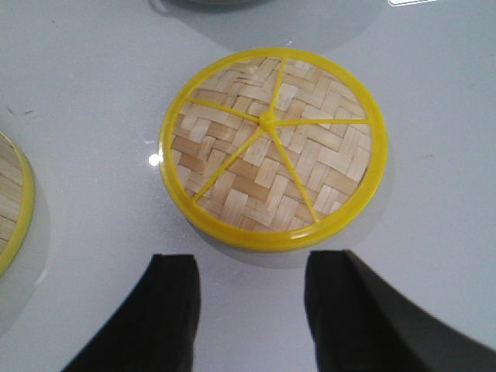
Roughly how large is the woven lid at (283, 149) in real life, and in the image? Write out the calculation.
Actual size ≈ 21.9 cm
Endpoints: (160, 149), (385, 149)
Size in the image = 385 − 160 = 225 px
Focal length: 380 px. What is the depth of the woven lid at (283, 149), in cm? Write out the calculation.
Distance from the camera = focal length × actual size ÷ size in the image = 380 × 21.9 ÷ 225 = 37.0 cm
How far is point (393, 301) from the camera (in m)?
0.08
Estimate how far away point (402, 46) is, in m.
0.43
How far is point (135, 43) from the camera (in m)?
0.47
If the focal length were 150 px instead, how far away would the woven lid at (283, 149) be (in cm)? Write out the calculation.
Distance from the camera = focal length × actual size ÷ size in the image = 150 × 21.9 ÷ 225 = 14.6 cm
